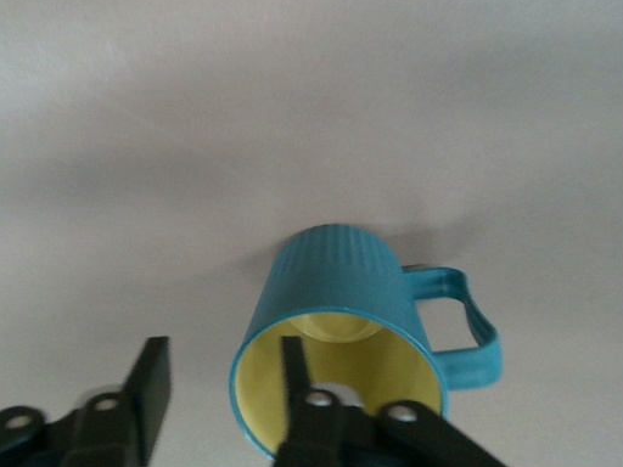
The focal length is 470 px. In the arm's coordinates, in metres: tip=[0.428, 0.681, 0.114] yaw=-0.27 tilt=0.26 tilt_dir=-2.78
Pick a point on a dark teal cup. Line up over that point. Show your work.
Dark teal cup: pixel (340, 291)
Where the gripper would land: (275, 241)
Gap right in the image ~ 0.038 m
Gap up in the image ~ 0.012 m, after correcting for the viewing angle (in raw pixels, the point is below the landing spot)
Image right, in the arm's axes = (cos(yaw), sin(yaw)) = (cos(-0.27), sin(-0.27)) = (0.964, -0.267)
Image up, in the arm's axes = (-sin(yaw), cos(yaw)) = (0.267, 0.964)
Move = gap right * image right + gap up * image up = 0.038 * (0.964, -0.267) + 0.012 * (0.267, 0.964) = (0.040, 0.001) m
New position = tip + move = (0.428, 0.681) + (0.040, 0.001) = (0.468, 0.682) m
Distance to move = sqrt(0.040**2 + 0.001**2) = 0.040 m
Lined up before the move (within 0.02 m)? 0.040 >= 0.02, so no
